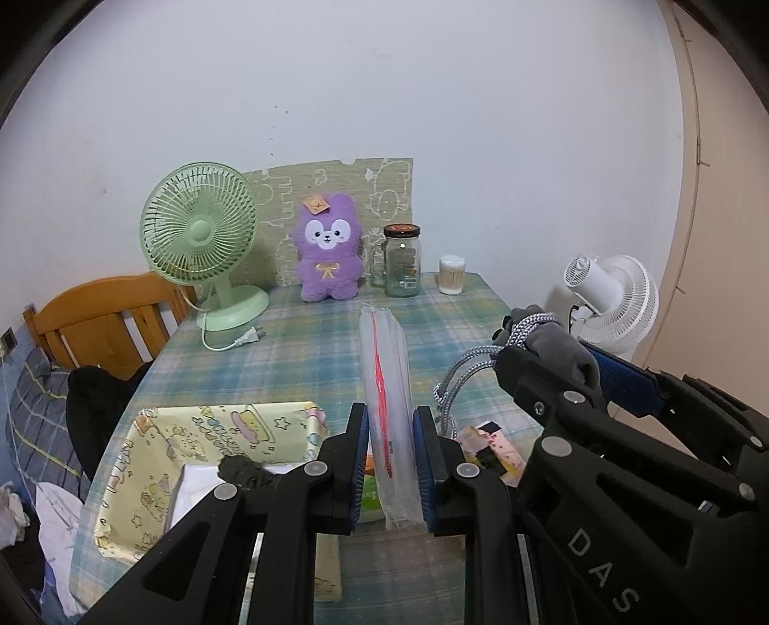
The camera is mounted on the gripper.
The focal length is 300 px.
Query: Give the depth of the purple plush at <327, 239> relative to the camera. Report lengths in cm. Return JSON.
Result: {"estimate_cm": 54.5}
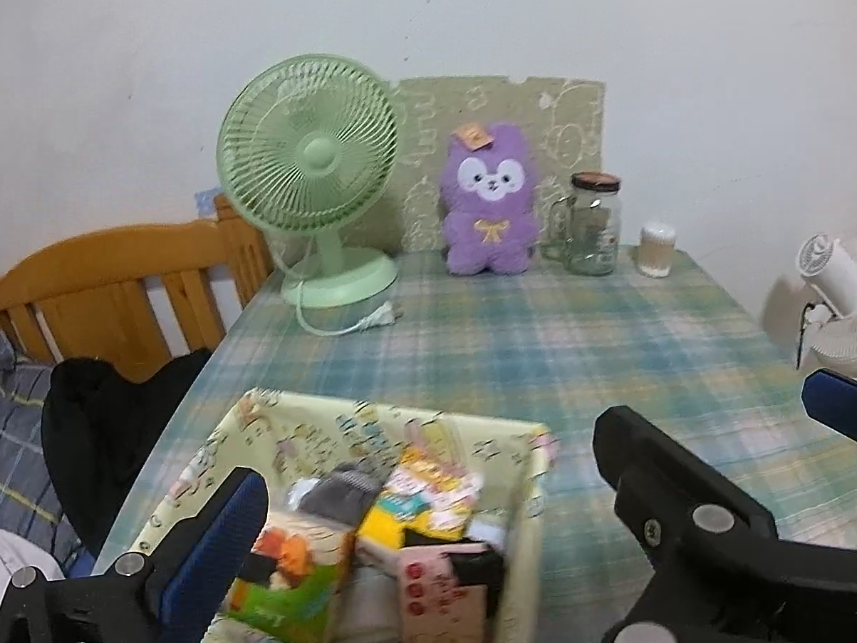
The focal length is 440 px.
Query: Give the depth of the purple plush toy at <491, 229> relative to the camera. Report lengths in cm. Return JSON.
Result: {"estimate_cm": 57.7}
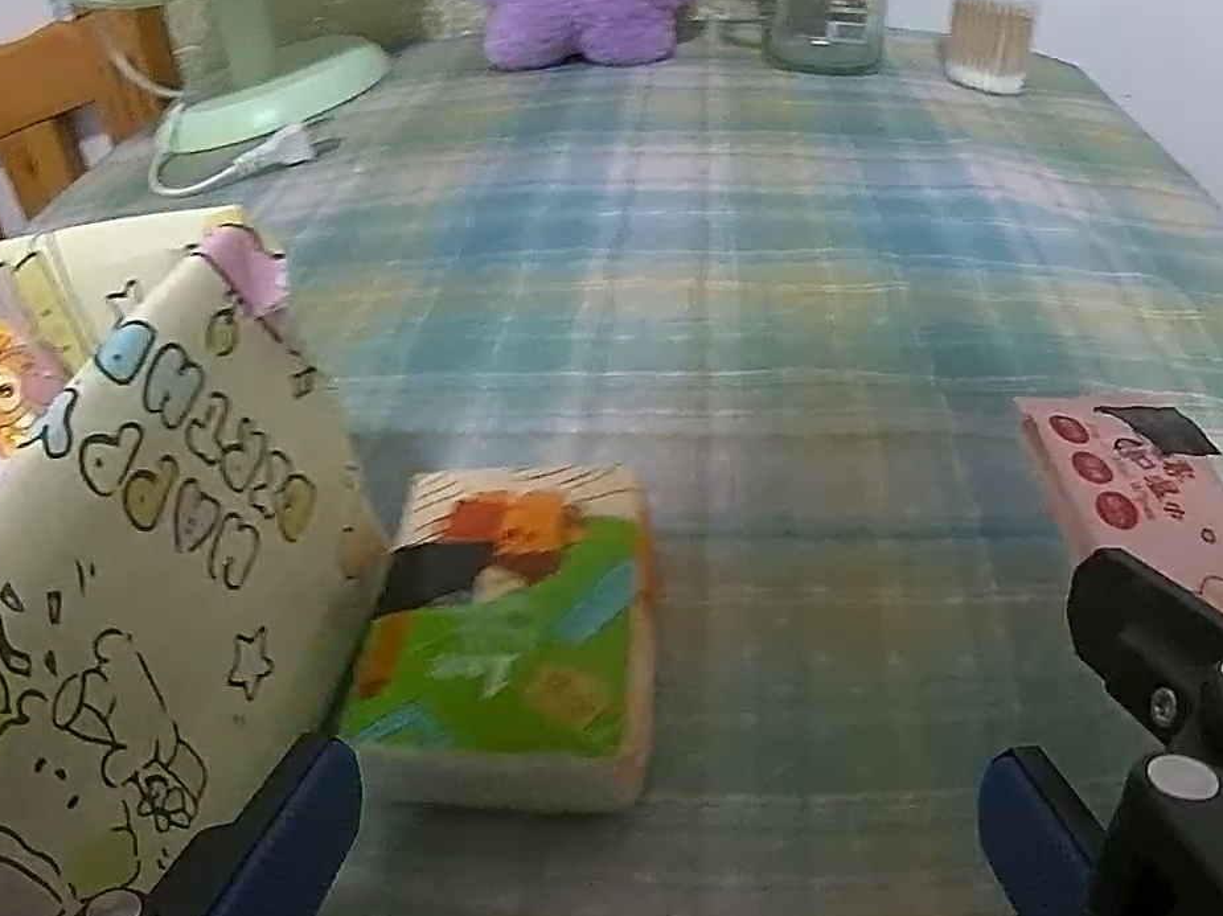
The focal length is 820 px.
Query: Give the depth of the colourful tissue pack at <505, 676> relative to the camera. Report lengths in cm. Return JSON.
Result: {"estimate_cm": 14.0}
